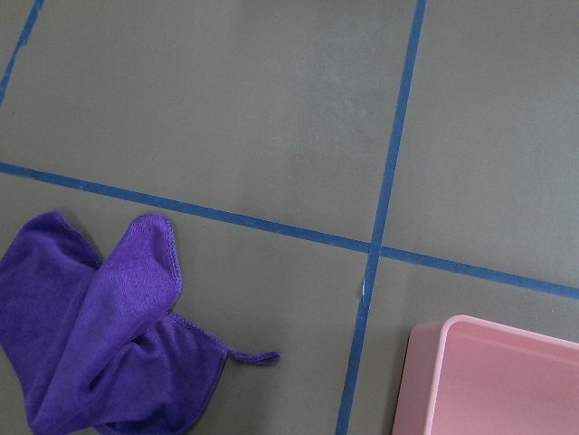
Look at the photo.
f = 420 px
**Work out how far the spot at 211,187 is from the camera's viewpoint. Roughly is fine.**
41 centimetres

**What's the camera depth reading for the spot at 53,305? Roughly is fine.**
38 centimetres

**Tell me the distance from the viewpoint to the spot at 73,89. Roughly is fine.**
43 centimetres

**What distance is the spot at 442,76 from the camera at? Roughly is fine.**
44 centimetres

